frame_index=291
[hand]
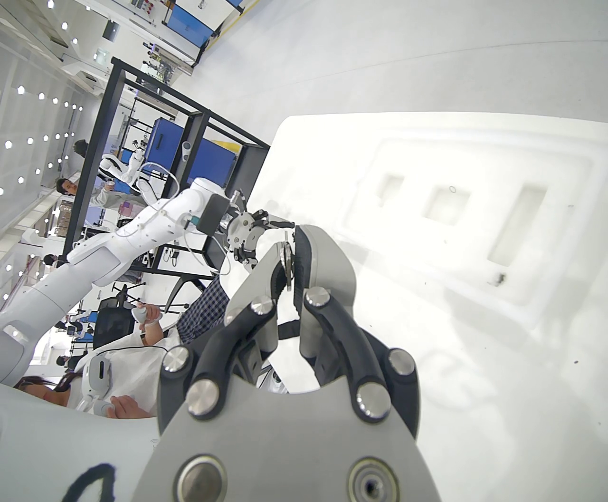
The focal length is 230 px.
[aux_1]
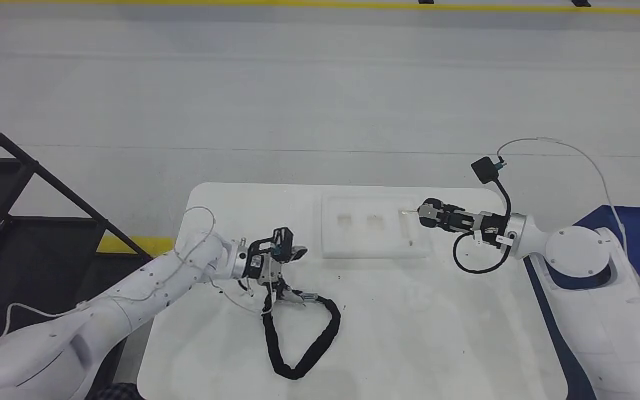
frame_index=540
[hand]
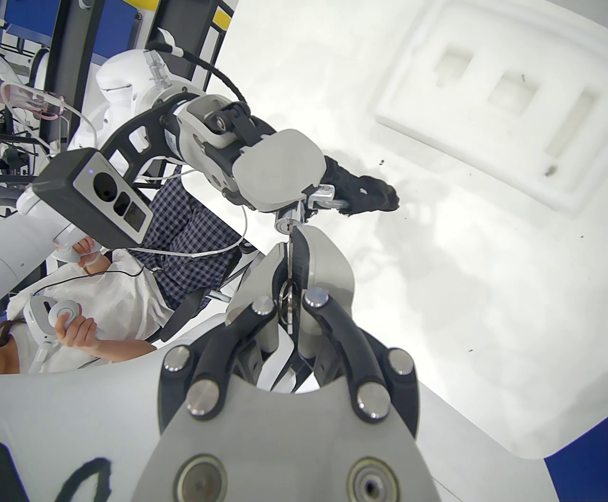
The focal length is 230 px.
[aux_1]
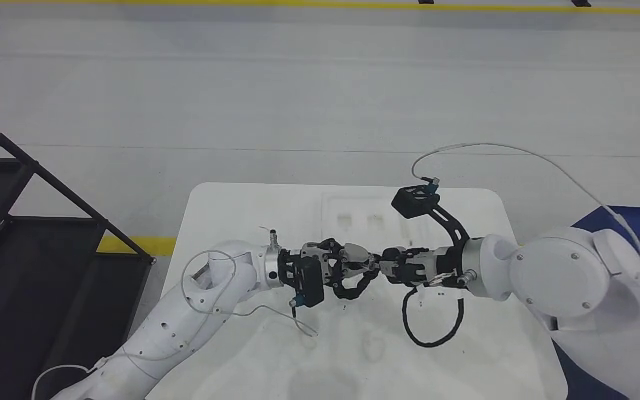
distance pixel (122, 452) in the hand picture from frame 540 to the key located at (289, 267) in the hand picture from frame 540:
0.271 metres
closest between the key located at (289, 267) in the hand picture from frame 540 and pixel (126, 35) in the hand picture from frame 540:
The key located at (289, 267) in the hand picture from frame 540
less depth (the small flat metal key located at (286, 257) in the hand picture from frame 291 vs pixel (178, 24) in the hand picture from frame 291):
The small flat metal key located at (286, 257) in the hand picture from frame 291
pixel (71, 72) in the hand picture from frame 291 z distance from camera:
4.360 metres
